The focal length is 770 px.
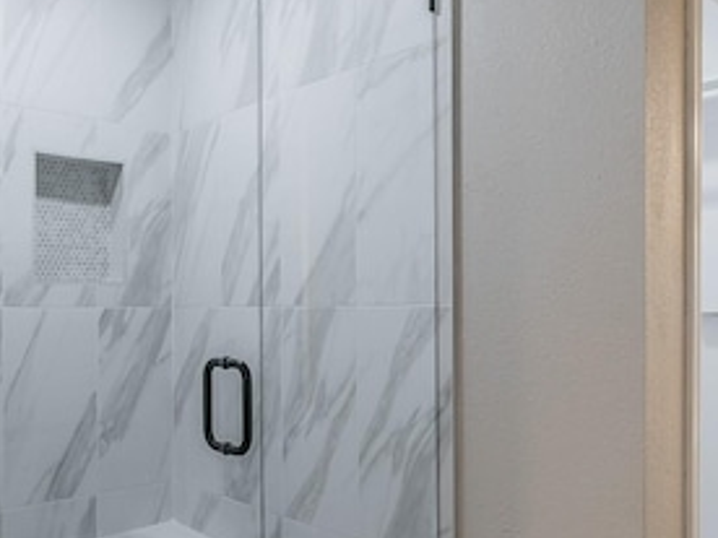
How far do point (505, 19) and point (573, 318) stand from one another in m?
0.70

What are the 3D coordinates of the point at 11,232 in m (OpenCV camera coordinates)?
(-1.11, -0.11, 2.37)

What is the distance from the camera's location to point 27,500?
2.32 metres

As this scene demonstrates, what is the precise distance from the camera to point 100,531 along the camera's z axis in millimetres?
2450

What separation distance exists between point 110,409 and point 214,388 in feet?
1.31

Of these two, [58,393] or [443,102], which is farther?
[58,393]

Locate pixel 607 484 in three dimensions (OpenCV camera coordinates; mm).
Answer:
(501, 444, 1597)

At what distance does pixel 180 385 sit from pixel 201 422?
0.51ft

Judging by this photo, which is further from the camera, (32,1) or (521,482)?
(32,1)

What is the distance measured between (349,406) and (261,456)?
41 centimetres

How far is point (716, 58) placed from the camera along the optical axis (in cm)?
331

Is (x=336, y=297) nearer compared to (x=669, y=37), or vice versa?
(x=669, y=37)

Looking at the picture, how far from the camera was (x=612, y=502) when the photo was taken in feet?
5.21

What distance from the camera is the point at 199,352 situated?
2493 mm

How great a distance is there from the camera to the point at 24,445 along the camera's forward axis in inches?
92.2

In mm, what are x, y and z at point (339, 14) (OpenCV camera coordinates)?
(-60, -671, 2075)

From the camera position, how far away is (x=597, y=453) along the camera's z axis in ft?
5.30

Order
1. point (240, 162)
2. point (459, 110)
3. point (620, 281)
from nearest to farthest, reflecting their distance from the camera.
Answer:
point (620, 281) → point (459, 110) → point (240, 162)

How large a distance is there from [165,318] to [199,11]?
1025mm

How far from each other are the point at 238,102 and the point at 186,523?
54.5 inches

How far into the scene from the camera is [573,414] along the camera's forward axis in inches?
65.2

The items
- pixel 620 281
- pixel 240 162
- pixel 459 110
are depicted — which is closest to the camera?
pixel 620 281

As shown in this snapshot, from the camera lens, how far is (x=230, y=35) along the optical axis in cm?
243
